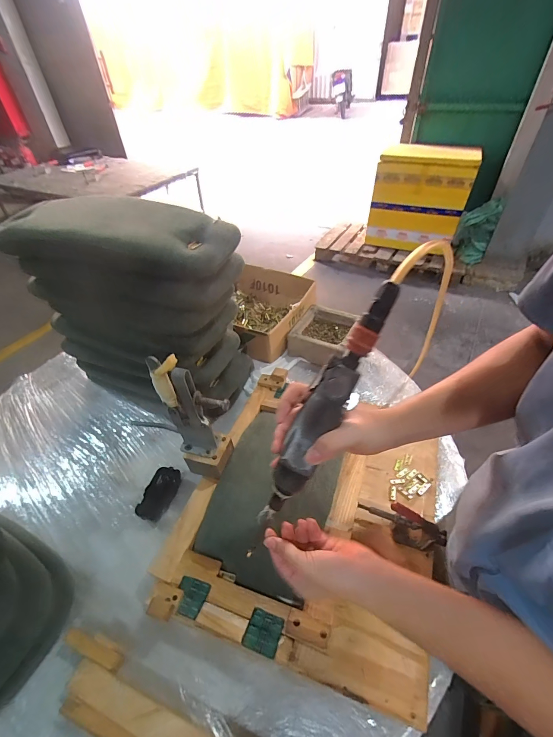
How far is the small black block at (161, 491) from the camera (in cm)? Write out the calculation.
Edges: (175, 468), (143, 520)
Physical span ≈ 12.2 cm
Span in pixels = √((175 - 143)² + (520 - 468)²) = 61 px
Focal length ≈ 330 px
Depth = focal length · physical span / span in pixels = 330 · 12.2 / 61 = 66.0 cm
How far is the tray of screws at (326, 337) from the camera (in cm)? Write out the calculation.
Edges: (337, 310), (303, 360)
Physical span ≈ 16.9 cm
Span in pixels = √((337 - 303)² + (360 - 310)²) = 60 px
Depth = focal length · physical span / span in pixels = 330 · 16.9 / 60 = 92.9 cm
